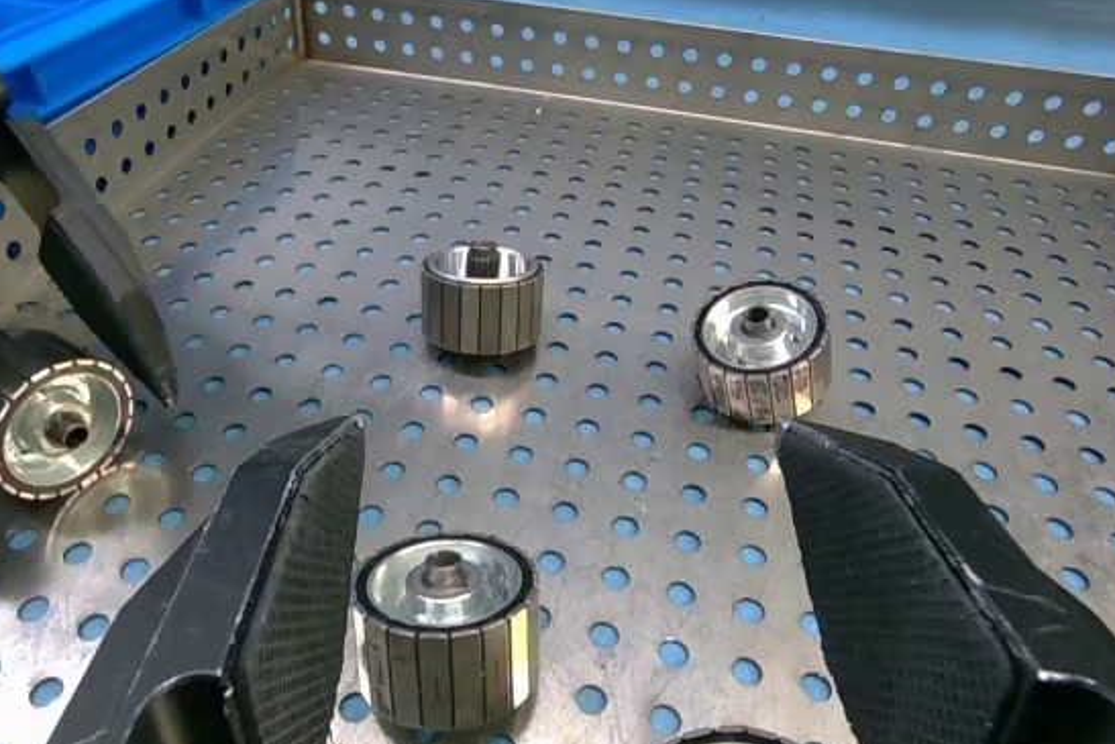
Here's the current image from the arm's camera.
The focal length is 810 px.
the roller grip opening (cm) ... 3
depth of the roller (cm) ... 15
